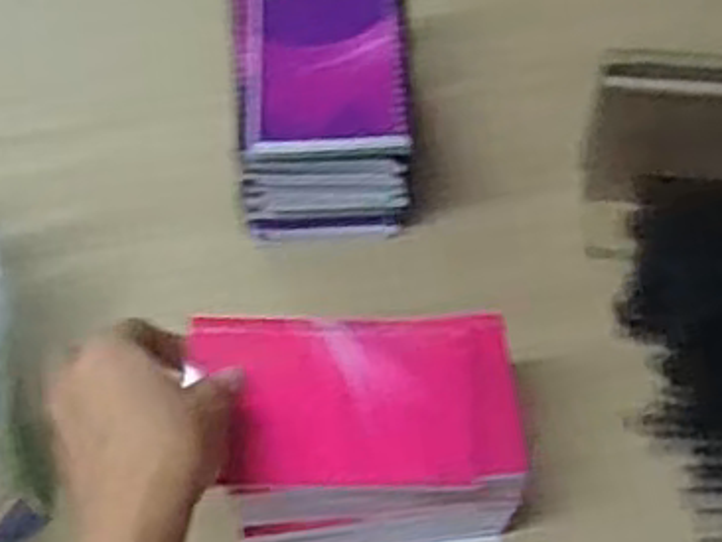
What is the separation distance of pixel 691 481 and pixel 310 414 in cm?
21.6

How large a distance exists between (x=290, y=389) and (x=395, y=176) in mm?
154

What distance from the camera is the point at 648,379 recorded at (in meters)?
0.643

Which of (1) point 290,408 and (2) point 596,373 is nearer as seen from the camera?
(1) point 290,408

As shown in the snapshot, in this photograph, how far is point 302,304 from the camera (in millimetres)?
681

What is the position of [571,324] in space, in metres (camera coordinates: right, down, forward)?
(0.117, 0.029, 0.658)

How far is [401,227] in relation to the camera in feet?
2.318

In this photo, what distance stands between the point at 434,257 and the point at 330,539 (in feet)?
0.642

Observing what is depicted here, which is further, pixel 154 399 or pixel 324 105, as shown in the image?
pixel 324 105

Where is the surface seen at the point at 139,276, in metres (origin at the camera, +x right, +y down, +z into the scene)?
(-0.133, 0.004, 0.693)

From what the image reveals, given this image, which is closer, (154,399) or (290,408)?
(154,399)

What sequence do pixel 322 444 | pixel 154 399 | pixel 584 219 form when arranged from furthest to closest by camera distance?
pixel 584 219
pixel 322 444
pixel 154 399

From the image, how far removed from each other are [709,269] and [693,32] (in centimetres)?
55.1

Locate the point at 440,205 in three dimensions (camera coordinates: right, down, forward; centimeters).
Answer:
(4.9, -4.0, 70.9)

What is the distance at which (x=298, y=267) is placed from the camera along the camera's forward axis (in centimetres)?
69.8

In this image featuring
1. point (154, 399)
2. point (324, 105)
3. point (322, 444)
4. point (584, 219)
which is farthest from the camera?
point (584, 219)

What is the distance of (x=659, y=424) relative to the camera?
0.631 meters

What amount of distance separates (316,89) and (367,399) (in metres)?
0.175

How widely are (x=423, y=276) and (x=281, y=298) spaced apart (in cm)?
8.5

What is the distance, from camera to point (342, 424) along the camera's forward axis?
0.532m

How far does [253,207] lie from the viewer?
2.199ft

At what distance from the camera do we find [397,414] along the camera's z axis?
53.6 cm

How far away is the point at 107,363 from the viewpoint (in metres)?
0.468
